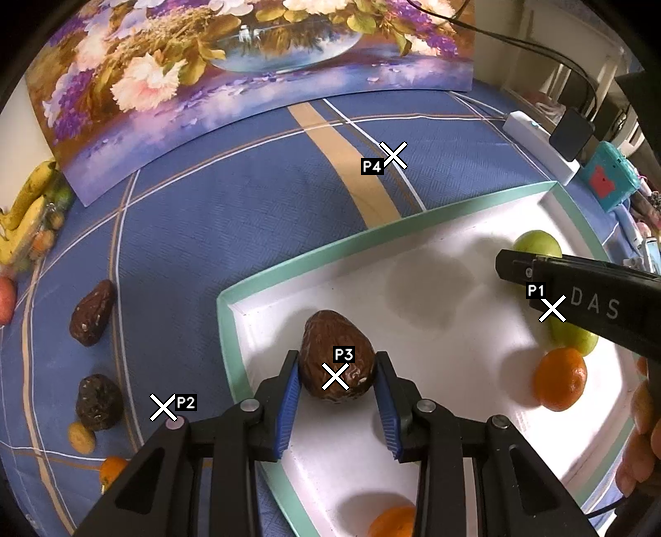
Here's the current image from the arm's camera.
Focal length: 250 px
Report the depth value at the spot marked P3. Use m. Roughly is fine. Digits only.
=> 0.10
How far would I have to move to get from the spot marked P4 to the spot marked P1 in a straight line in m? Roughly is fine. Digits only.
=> 0.17
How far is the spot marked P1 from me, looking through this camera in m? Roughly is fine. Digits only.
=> 0.07
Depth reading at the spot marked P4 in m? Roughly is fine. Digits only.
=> 0.19
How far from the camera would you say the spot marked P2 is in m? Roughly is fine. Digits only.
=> 0.12
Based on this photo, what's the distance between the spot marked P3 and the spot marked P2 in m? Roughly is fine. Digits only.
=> 0.11
